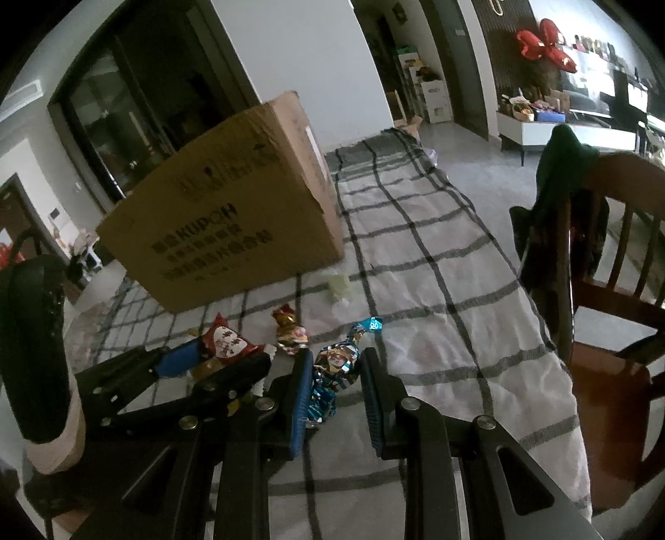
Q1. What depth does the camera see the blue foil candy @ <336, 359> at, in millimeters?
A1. 120mm

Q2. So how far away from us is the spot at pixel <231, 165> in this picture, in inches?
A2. 6.2in

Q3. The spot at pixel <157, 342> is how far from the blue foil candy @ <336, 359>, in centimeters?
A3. 26.5cm

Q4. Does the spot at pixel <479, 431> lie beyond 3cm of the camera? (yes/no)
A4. yes

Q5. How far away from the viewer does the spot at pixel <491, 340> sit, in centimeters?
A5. 13.7cm

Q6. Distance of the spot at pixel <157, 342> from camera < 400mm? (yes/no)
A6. yes

